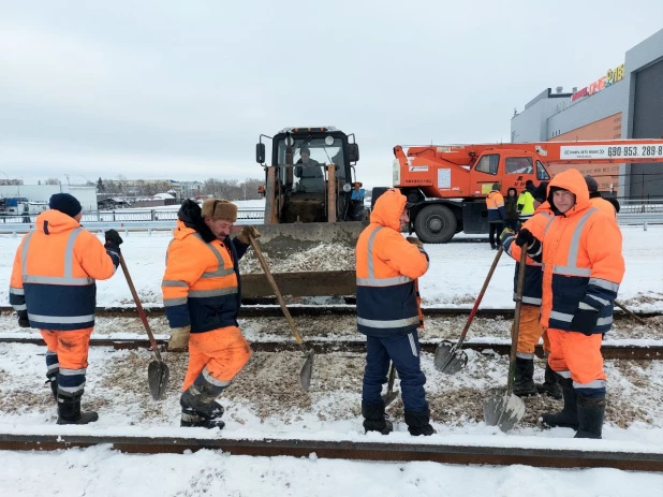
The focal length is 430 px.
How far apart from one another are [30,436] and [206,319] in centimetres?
139

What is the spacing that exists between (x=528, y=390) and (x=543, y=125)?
45.1 m

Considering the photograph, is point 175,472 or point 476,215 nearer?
point 175,472

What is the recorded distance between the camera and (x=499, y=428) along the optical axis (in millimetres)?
3133

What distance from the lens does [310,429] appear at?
10.5 feet

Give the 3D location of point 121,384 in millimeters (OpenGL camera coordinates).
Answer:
(-1975, -1283, -4004)

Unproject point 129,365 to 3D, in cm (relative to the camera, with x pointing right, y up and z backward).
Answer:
(-208, -121, -438)

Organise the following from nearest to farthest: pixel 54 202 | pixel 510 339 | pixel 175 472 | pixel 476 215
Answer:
pixel 175 472 → pixel 54 202 → pixel 510 339 → pixel 476 215

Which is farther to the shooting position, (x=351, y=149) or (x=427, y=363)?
(x=351, y=149)

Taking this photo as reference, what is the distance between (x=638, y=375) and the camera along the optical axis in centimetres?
392

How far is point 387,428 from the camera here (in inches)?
122

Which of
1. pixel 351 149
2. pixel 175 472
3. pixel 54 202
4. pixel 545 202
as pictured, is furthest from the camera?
pixel 351 149

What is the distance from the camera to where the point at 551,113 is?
4178 cm

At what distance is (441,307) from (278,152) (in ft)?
13.3

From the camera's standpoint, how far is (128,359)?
4520mm

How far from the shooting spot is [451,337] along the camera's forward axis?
4.96 m

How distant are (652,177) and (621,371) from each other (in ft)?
97.0

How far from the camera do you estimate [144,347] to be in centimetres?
473

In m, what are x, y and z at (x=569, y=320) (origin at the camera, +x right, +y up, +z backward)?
(1.56, -0.47, -2.78)

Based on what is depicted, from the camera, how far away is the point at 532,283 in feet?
11.8

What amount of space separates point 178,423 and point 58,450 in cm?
81

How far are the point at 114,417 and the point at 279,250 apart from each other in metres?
2.70

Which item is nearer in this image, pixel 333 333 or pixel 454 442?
pixel 454 442
